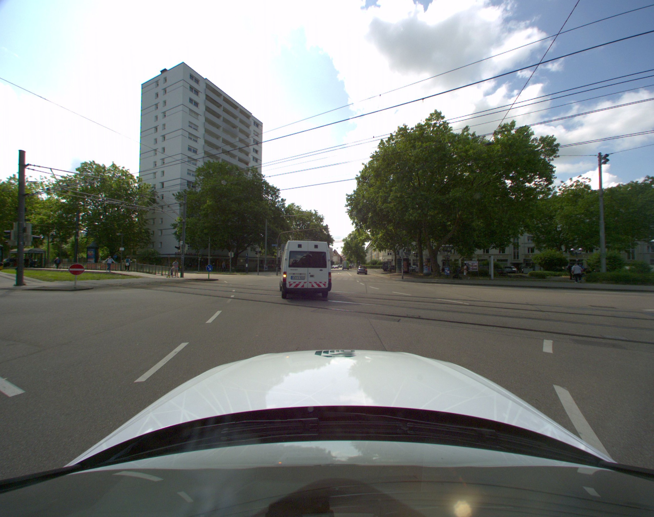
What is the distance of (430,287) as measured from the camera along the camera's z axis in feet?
52.2

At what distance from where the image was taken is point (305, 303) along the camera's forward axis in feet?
28.9

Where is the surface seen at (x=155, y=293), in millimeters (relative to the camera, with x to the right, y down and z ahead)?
(-8337, 1692, 11549)

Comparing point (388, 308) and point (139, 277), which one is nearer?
point (388, 308)

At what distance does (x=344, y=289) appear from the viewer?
44.7ft

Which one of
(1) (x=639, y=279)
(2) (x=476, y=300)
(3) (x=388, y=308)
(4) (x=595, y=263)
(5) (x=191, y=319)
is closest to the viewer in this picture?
(5) (x=191, y=319)

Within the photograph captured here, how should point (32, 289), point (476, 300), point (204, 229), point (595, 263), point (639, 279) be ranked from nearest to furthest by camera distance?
point (476, 300) < point (32, 289) < point (639, 279) < point (595, 263) < point (204, 229)

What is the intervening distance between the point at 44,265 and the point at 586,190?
91.4 m

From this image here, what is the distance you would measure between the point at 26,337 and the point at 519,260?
276 ft

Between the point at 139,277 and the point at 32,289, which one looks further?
the point at 139,277

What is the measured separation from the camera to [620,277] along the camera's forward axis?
20.6 m

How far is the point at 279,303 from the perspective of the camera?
8.65 metres

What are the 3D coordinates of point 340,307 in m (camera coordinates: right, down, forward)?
(0.30, 1.64, 7.99)

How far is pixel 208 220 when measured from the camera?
1710 inches

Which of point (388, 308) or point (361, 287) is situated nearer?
point (388, 308)

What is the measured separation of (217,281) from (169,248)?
45.5m

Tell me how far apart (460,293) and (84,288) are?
63.4ft

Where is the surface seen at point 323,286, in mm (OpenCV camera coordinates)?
(-326, 1123, 9417)

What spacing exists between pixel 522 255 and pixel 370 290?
7283 centimetres

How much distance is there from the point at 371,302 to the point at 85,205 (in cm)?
6421

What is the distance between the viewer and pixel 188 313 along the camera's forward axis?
732 cm

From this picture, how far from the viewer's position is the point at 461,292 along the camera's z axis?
12937mm

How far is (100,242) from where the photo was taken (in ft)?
155
